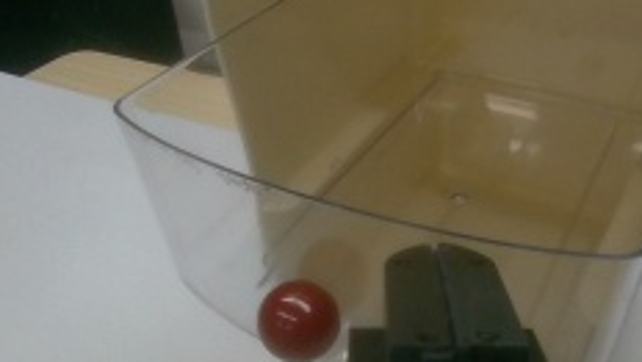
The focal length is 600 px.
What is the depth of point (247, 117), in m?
0.182
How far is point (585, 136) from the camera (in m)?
0.290
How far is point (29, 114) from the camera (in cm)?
46.5
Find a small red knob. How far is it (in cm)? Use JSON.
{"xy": [300, 321], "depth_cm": 14.0}
